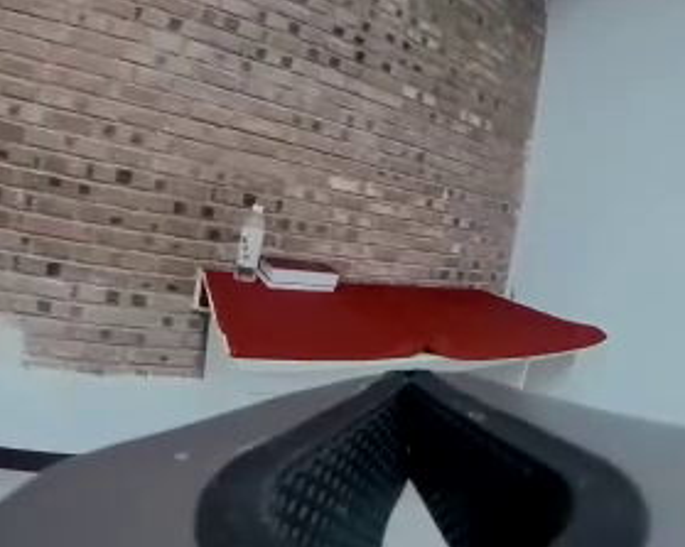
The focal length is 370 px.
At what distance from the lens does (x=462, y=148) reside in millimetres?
1482

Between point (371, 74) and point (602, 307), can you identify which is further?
point (602, 307)

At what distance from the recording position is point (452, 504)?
3.66 inches

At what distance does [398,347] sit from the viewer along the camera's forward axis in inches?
31.31

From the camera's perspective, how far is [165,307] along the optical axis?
1.145 m

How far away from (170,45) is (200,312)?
82.5 cm

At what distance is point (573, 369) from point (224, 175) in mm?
1427

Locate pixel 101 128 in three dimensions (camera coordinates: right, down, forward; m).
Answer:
(-0.696, -0.376, 0.925)

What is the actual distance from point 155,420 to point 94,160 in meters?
0.847

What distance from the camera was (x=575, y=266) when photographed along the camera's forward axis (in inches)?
58.13

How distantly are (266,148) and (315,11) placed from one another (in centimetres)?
51.3

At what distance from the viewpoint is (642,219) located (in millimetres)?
1197

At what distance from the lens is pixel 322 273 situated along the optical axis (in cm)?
116.2

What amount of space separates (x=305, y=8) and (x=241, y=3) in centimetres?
22.0

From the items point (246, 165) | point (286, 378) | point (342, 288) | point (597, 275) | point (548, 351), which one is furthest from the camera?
point (597, 275)

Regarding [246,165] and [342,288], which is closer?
[246,165]

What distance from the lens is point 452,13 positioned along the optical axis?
1.279 m

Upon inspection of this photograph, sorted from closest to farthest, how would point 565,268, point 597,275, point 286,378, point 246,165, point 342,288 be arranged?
point 286,378 → point 246,165 → point 342,288 → point 597,275 → point 565,268

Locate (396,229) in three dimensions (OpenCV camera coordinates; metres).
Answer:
(0.210, -0.170, 1.433)

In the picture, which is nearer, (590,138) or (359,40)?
(359,40)

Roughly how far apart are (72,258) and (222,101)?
2.100 feet

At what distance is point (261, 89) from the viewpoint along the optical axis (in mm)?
1078

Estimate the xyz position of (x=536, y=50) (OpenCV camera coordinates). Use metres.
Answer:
(1.016, -1.160, 1.544)
